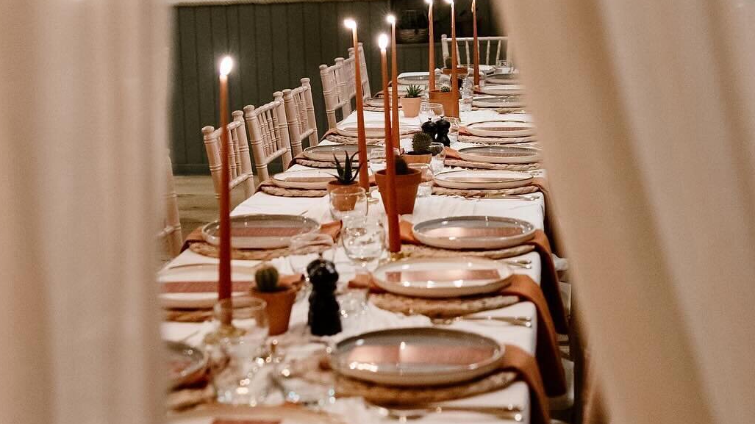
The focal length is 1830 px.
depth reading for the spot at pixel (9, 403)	6.8 feet
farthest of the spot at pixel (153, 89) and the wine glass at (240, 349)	the wine glass at (240, 349)
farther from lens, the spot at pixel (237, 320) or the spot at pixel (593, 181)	the spot at pixel (237, 320)
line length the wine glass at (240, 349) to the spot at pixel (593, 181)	3.2 feet
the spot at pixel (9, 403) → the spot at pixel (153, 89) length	1.3 feet
